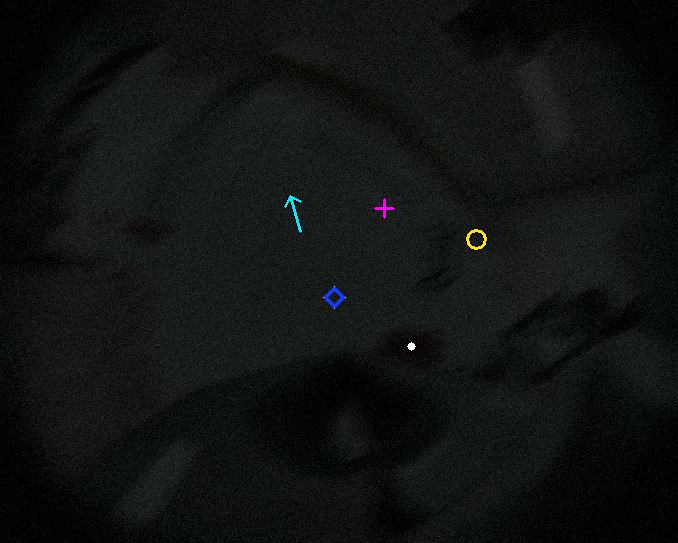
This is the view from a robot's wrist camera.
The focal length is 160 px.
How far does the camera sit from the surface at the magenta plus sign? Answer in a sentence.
The surface at the magenta plus sign sits 212 millimeters from the camera.
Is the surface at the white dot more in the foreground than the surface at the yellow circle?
yes
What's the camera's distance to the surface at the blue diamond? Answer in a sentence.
The surface at the blue diamond is at a depth of 175 millimeters.
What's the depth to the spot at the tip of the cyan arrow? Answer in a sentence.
The spot at the tip of the cyan arrow appears at a camera distance of 157 millimeters.
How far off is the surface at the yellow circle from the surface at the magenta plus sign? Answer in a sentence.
The real-world distance between the surface at the magenta plus sign and the surface at the yellow circle is approximately 316 millimeters.
